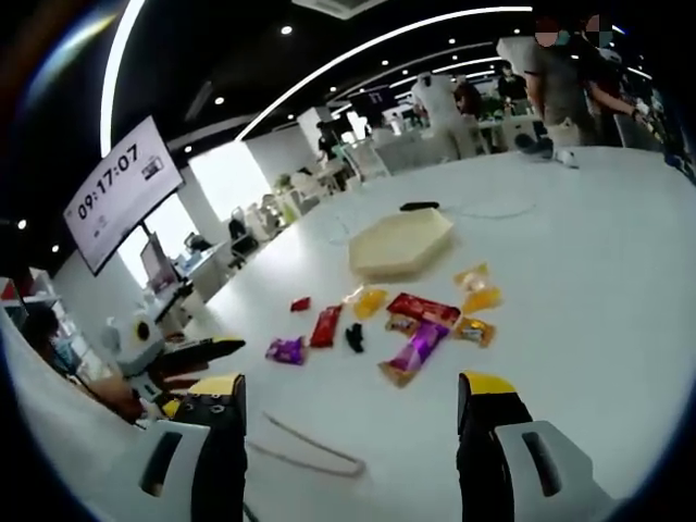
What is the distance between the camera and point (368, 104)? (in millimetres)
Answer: About 2350 mm
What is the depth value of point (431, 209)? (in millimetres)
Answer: About 458 mm
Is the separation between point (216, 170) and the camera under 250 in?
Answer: Yes
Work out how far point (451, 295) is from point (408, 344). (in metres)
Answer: About 0.100 m
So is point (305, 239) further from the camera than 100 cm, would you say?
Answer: No
